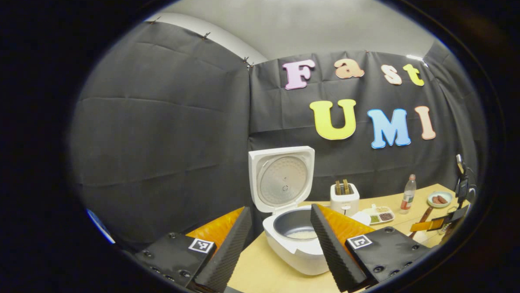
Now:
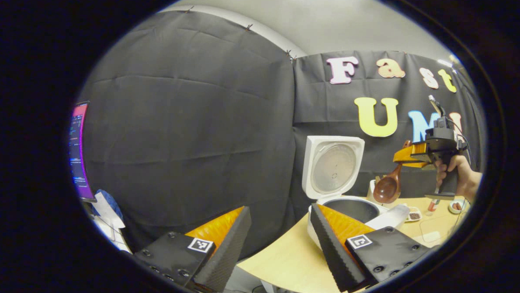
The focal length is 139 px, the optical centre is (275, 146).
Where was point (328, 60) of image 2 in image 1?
[285, 65]
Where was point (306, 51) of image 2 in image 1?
[267, 57]
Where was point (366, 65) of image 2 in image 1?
[323, 67]
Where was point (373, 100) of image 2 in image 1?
[329, 103]
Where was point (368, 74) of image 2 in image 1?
[325, 77]
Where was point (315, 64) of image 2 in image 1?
[271, 70]
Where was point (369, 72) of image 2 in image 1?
[326, 75]
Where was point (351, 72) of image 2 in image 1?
[307, 75]
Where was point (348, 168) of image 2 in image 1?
[300, 178]
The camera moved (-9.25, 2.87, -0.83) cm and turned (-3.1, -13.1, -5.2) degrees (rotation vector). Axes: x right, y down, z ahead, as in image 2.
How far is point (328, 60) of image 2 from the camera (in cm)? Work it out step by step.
In image 1: (285, 65)
Lens distortion: too large to triangulate
Estimated depth ≈ 101.5 cm
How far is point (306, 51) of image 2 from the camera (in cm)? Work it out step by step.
In image 1: (267, 57)
Lens distortion: too large to triangulate
Estimated depth ≈ 256.1 cm
